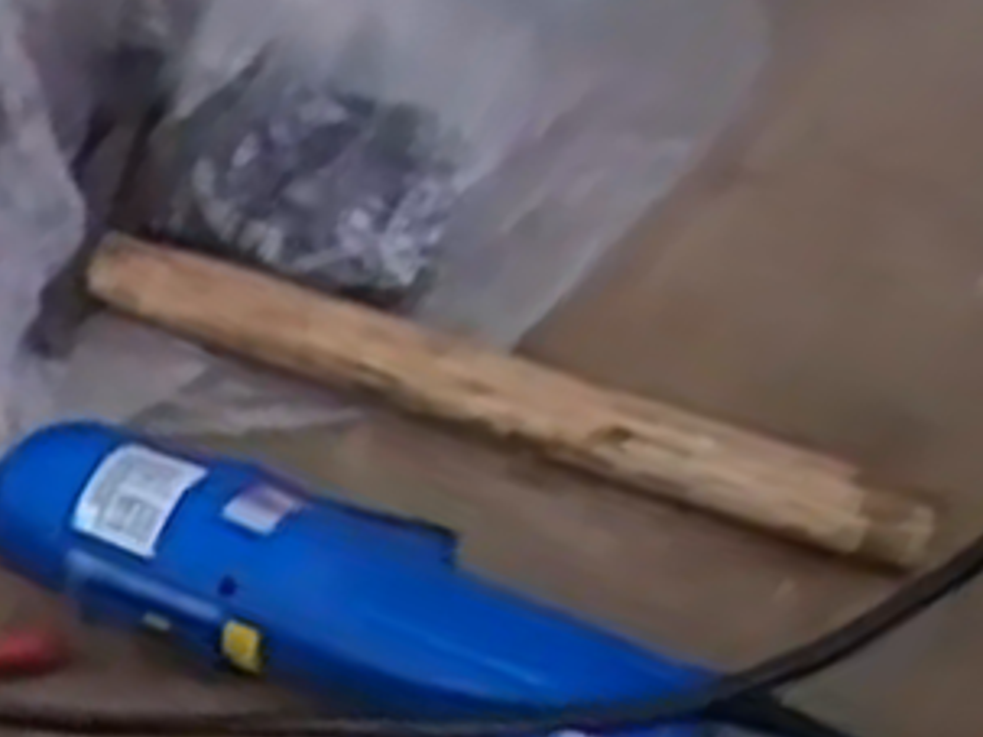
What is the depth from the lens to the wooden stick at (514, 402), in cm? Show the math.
Edge pixels: (90, 262), (934, 536)
Actual size parallel to the image plane ~ 22.5 cm
Size in the image = sqrt((934 - 90)**2 + (536 - 262)**2) = 887 px
Focal length ~ 2530 px
Depth = focal length * actual size / size in the image = 2530 * 22.5 / 887 = 64.2 cm
